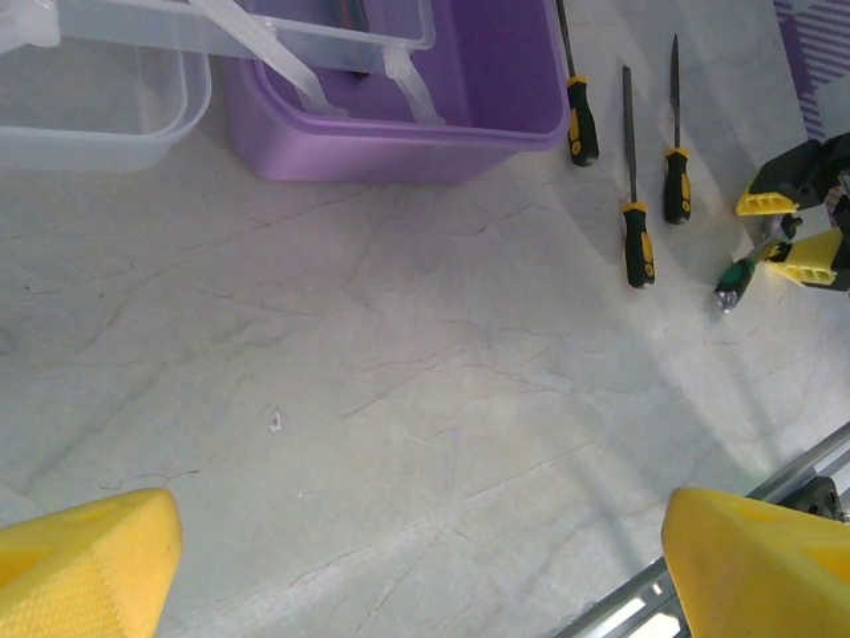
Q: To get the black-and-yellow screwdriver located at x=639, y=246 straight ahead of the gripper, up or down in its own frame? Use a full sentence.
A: In the gripper's frame, the vertical direction toward the black-and-yellow screwdriver located at x=639, y=246 is down.
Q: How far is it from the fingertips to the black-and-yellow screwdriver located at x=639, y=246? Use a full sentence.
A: The black-and-yellow screwdriver located at x=639, y=246 sits 31.5 cm from the gripper's fingertips.
